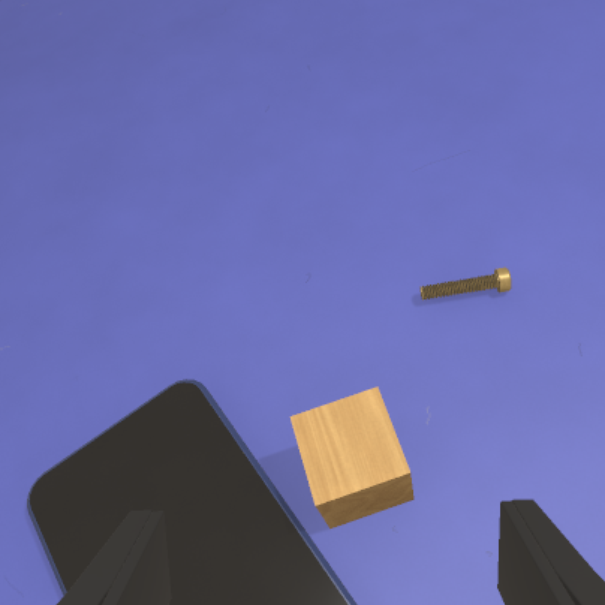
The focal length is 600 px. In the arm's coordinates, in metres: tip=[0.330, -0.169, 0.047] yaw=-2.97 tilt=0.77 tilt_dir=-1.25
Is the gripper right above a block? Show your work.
Block: pixel (352, 458)
Where the gripper would land if lowered vertically: (370, 599)
Gap right in the image: about 0.000 m
Gap up in the image: about 0.035 m
Image right, in the arm's axes = (cos(yaw), sin(yaw)) = (cos(-2.97), sin(-2.97)) = (-0.985, -0.171)
Image up, in the arm's axes = (-sin(yaw), cos(yaw)) = (0.171, -0.985)
Move = gap right * image right + gap up * image up = 0.000 * (-0.985, -0.171) + 0.035 * (0.171, -0.985) = (0.006, -0.034) m
Target = tip + move = (0.330, -0.169) + (0.006, -0.034) = (0.336, -0.203) m
Length of the move = sqrt(0.006^2 + (-0.034)^2) = 0.035 m
Lined up (within 0.02 m)? 0.035 >= 0.02, so no
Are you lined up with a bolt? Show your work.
Bolt: pixel (469, 285)
Where the gripper would land if lowered vertically: (370, 599)
Gap right in the image: about 0.045 m
Gap up in the image: about 0.108 m
Image right, in the arm's axes = (cos(yaw), sin(yaw)) = (cos(-2.97), sin(-2.97)) = (-0.985, -0.171)
Image up, in the arm's axes = (-sin(yaw), cos(yaw)) = (0.171, -0.985)
Move = gap right * image right + gap up * image up = 0.045 * (-0.985, -0.171) + 0.108 * (0.171, -0.985) = (-0.026, -0.114) m
Target = tip + move = (0.330, -0.169) + (-0.026, -0.114) = (0.304, -0.283) m
Length of the move = sqrt((-0.026)^2 + (-0.114)^2) = 0.117 m
Lined up (within 0.02 m)? 0.117 >= 0.02, so no
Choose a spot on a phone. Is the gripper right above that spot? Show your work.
Phone: pixel (216, 541)
Where the gripper would land if lowered vertically: (370, 599)
Gap right in the image: about -0.048 m
Gap up in the image: about 0.018 m
Image right, in the arm's axes = (cos(yaw), sin(yaw)) = (cos(-2.97), sin(-2.97)) = (-0.985, -0.171)
Image up, in the arm's axes = (-sin(yaw), cos(yaw)) = (0.171, -0.985)
Move = gap right * image right + gap up * image up = -0.048 * (-0.985, -0.171) + 0.018 * (0.171, -0.985) = (0.050, -0.010) m
Target = tip + move = (0.330, -0.169) + (0.050, -0.010) = (0.380, -0.179) m
Length of the move = sqrt(0.050^2 + (-0.010)^2) = 0.051 m
Lined up (within 0.02 m)? 0.051 >= 0.02, so no
